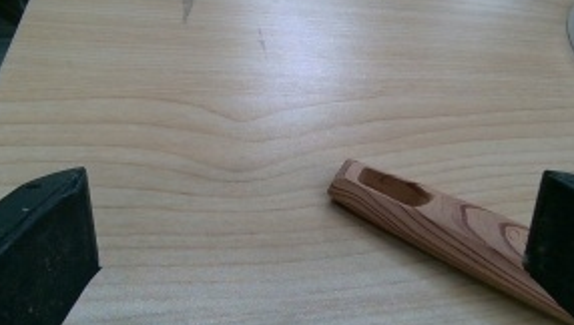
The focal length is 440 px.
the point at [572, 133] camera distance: 19.1cm
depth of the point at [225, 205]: 13.9cm
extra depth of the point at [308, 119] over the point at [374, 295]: 4.6cm
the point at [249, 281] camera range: 12.2cm
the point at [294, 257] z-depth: 13.0cm
